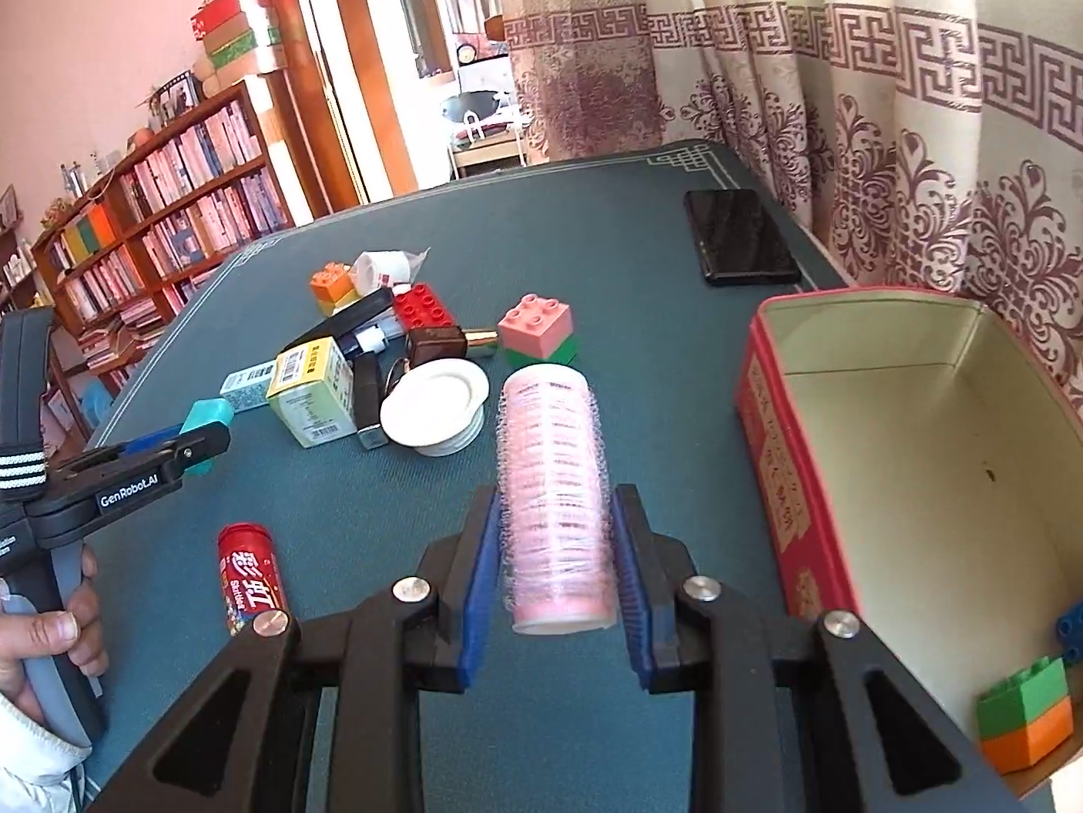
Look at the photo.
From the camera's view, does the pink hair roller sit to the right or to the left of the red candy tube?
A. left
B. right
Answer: B
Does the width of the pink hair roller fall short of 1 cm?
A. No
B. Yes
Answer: A
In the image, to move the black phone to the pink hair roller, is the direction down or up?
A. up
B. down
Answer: B
